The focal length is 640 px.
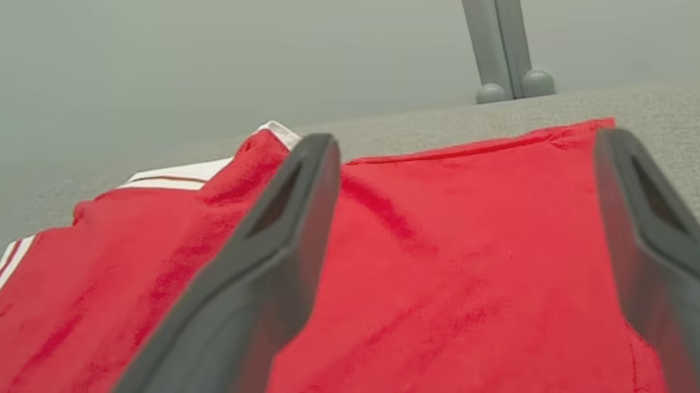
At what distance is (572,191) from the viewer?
1.130 feet

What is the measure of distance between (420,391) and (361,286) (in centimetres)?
7.1

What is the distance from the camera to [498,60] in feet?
2.497

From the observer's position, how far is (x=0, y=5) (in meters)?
0.909

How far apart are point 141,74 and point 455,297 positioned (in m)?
0.729

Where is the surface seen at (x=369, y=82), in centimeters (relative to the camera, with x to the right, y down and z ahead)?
(2.5, -14.6, 82.4)

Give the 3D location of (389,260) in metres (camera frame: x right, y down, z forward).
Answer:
(0.021, 0.033, 0.343)

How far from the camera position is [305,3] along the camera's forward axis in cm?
78.1

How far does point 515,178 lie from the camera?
14.55 inches

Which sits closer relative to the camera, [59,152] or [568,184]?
[568,184]

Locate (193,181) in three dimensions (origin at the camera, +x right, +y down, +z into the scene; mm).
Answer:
(-111, -12, 485)

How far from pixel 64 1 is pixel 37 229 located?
1.580 feet

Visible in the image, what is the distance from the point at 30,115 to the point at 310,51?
1.556 ft

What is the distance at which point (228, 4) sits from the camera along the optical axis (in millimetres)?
810

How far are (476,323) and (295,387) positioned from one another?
83 millimetres

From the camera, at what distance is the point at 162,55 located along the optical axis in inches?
34.88

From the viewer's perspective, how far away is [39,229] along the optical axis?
0.513 metres

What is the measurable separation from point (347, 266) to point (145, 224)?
157 mm

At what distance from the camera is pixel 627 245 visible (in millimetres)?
83
